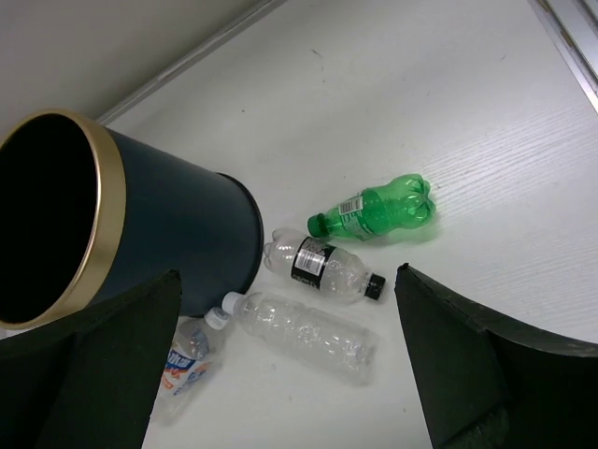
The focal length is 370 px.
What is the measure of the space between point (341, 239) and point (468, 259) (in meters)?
0.16

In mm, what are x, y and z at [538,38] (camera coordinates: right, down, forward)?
(282, -223, 432)

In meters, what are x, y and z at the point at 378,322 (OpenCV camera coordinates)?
(0.097, 0.118, 0.459)

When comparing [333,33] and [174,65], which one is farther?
[174,65]

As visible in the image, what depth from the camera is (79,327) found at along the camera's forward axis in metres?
0.09

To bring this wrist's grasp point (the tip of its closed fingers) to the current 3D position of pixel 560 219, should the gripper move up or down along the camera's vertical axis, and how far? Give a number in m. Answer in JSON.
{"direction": "up", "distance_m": 0.028}

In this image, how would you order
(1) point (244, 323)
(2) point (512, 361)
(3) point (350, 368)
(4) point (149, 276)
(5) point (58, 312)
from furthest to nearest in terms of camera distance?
(1) point (244, 323) > (3) point (350, 368) > (4) point (149, 276) > (5) point (58, 312) > (2) point (512, 361)

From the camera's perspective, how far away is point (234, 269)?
49.9cm

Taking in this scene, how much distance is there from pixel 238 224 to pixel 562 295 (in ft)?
1.26

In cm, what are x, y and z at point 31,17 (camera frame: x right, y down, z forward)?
(-41.3, -32.1, 56.0)

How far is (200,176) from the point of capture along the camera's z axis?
0.47 metres

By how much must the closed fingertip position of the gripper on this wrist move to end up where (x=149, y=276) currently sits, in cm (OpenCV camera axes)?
(-15.1, 3.2, 23.2)

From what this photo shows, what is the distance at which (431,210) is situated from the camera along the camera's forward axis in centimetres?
41.3

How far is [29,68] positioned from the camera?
2.098ft

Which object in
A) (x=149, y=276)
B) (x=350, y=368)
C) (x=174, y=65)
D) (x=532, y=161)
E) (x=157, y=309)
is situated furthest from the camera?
(x=174, y=65)

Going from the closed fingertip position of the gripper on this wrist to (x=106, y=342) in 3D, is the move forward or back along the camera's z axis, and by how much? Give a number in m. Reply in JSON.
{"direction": "back", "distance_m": 0.057}

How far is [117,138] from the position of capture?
361 millimetres

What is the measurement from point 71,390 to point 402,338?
0.42m

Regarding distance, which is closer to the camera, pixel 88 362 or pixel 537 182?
pixel 88 362

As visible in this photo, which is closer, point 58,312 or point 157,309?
point 157,309

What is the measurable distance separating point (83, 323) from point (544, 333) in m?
0.11

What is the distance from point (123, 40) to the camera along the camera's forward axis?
0.64 meters

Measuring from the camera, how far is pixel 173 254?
1.298 ft

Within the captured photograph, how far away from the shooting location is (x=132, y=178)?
347 mm

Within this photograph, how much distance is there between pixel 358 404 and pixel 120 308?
0.42m

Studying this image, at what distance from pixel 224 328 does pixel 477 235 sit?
0.37 meters

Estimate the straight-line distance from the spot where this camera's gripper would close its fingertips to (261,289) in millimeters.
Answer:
398
